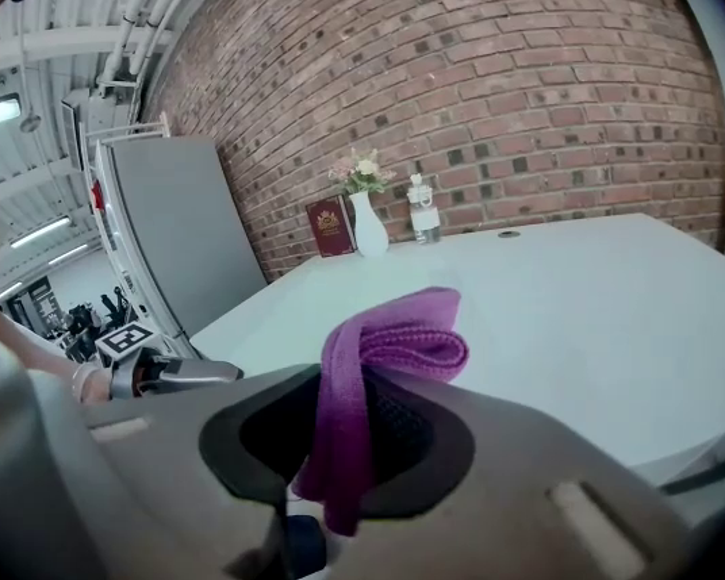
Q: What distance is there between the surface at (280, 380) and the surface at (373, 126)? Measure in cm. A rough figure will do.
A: approx 72 cm
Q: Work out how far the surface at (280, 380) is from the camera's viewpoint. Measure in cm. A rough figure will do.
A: It's about 9 cm away.
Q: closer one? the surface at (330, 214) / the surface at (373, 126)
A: The surface at (373, 126) is the nearer one.
